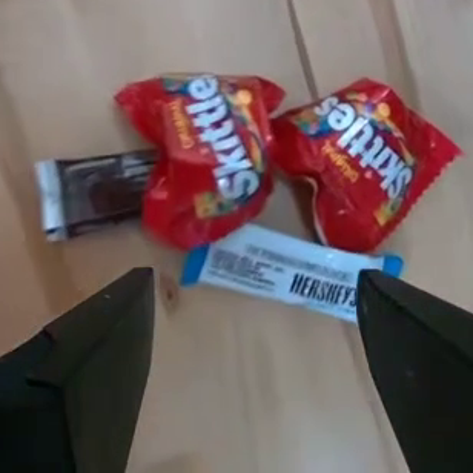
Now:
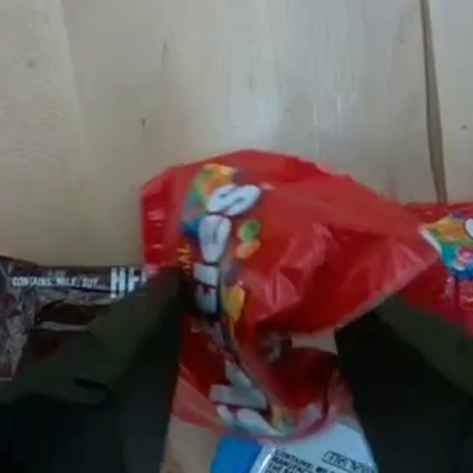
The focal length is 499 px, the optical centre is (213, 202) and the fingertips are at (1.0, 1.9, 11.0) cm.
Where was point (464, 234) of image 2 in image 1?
[313, 114]
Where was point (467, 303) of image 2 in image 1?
[322, 150]
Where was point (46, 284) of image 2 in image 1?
[87, 166]
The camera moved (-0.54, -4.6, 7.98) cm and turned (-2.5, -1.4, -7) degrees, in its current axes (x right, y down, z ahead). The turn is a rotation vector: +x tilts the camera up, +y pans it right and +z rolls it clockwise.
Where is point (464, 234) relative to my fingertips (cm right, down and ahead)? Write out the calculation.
Same point in image 1: (313, 114)
Lens distortion: small
With the camera's turn undone = (313, 114) rotated by (2.5, 1.4, 7) degrees = (338, 105)
Disparity in y = 105 − 234 = -129 px
Pixels from centre = 105 − 202 = -97 px
Depth = (focal length × move down − pixels from centre × move ahead) ÷ disparity = (499 × (-4.6) − (-97) × 7.98) ÷ (-129) = (-2295.4 − (-774.06)) ÷ (-129) = -1521.34 ÷ (-129) = 11.8 cm
Right of the camera = (x − centre x) × depth ÷ focal length = (464 − 213) × 11.8 ÷ 499 = 5.9 cm
Down from the camera = (y − centre y) × depth ÷ focal length = (234 − 202) × 11.8 ÷ 499 = 0.8 cm
From the fingertips = (right, down, depth) − fingertips = (5.9, 0.8, 11.8) − (1.0, 1.9, 11.0) = (4.9, -1.1, 0.8) cm
Would closing now pinch that exact spot? no
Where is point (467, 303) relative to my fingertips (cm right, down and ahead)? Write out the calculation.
Same point in image 1: (322, 150)
Lens distortion: small
With the camera's turn undone = (322, 150) rotated by (2.5, 1.4, 7) degrees = (342, 142)
Disparity in y = 142 − 303 = -161 px
Pixels from centre = 142 − 202 = -60 px
Depth = (focal length × move down − pixels from centre × move ahead) ÷ disparity = (499 × (-4.6) − (-60) × 7.98) ÷ (-161) = (-2295.4 − (-478.8)) ÷ (-161) = -1816.6 ÷ (-161) = 11.3 cm
Right of the camera = (x − centre x) × depth ÷ focal length = (467 − 213) × 11.3 ÷ 499 = 5.8 cm
Down from the camera = (y − centre y) × depth ÷ focal length = (303 − 202) × 11.3 ÷ 499 = 2.3 cm
From the fingertips = (right, down, depth) − fingertips = (5.8, 2.3, 11.3) − (1.0, 1.9, 11.0) = (4.8, 0.4, 0.3) cm
Would closing now pinch that exact spot? maybe
